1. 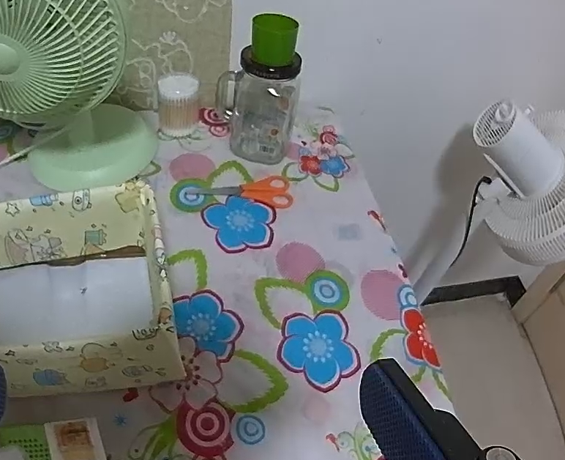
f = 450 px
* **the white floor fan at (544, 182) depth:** 66.1cm.
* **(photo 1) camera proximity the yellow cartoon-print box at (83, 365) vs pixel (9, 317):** The yellow cartoon-print box at (83, 365).
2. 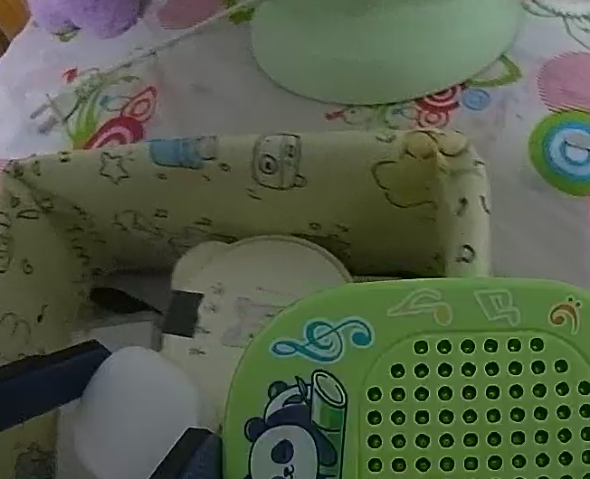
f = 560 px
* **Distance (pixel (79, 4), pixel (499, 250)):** 35.6cm.
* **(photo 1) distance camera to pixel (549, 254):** 65.2cm.
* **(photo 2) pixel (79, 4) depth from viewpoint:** 38.4cm.
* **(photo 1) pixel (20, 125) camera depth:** 57.4cm.
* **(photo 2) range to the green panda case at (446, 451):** 10.0cm.
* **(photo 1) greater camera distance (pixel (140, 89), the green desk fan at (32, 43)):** Pixel (140, 89).
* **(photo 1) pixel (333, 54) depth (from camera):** 65.0cm.
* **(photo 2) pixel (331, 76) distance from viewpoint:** 31.2cm.
